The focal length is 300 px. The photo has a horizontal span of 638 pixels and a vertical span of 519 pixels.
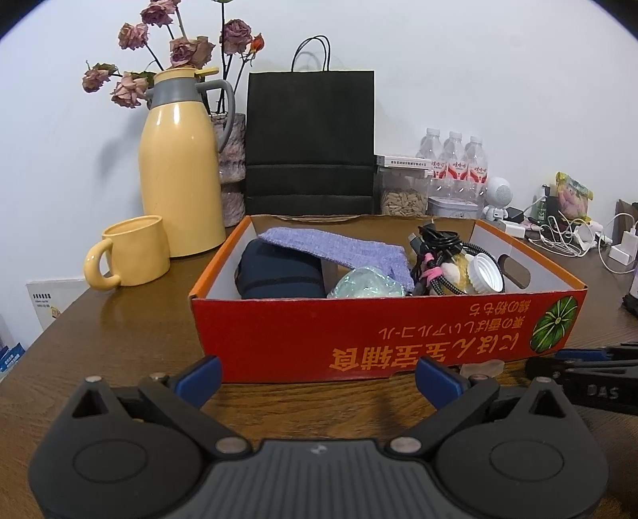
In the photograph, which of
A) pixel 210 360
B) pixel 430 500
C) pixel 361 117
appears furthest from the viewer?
pixel 361 117

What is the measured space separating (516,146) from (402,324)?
0.77 meters

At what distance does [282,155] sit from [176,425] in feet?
1.81

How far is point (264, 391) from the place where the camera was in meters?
0.20

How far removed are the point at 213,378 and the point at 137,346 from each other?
0.535 feet

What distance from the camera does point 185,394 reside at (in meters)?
0.10

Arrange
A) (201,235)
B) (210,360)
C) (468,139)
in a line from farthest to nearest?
(468,139), (201,235), (210,360)

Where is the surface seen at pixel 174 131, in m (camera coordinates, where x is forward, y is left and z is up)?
(0.358, 0.216, 0.233)

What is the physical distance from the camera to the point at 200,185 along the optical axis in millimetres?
411

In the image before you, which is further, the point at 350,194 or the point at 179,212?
the point at 350,194

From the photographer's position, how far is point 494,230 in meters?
0.34

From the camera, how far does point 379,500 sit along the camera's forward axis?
0.04 meters

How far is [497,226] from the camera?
2.028 feet

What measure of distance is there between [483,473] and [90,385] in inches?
4.42

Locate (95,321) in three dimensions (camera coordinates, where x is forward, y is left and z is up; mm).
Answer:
(268, 258, -38)

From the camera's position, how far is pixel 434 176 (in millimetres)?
609

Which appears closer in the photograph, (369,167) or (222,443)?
(222,443)

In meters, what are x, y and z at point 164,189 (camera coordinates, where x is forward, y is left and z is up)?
(0.383, 0.233, 0.148)

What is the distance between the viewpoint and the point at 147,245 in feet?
1.11

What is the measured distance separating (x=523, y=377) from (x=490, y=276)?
99 millimetres

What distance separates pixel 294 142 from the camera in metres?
0.52

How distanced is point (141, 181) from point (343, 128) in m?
0.38

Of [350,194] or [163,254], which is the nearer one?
[163,254]
